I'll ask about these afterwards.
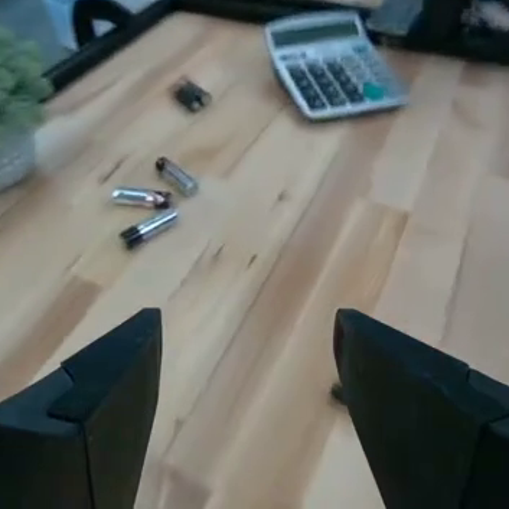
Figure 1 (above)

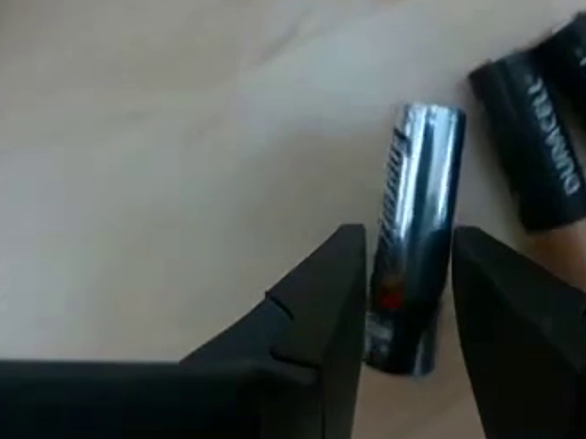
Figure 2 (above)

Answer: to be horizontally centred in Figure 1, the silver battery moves right.
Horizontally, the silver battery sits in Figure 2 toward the right.
